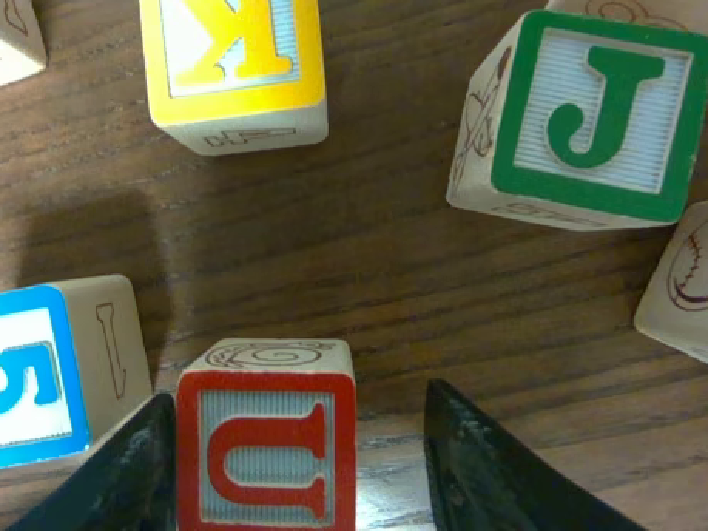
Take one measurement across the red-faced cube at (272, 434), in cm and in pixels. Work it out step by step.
Actual size: about 2.9 cm
Endpoints: (178, 434), (355, 434)
Apparent size = 355 - 178 = 177 px
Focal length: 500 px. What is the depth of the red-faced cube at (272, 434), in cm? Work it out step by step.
Distance = focal length * actual size / apparent size = 500 * 2.9 / 177 = 8.2 cm
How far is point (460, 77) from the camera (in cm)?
10.9
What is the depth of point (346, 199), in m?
0.111
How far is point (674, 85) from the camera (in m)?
0.076
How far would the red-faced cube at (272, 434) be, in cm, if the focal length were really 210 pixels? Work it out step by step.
Distance = focal length * actual size / apparent size = 210 * 2.9 / 177 = 3.4 cm
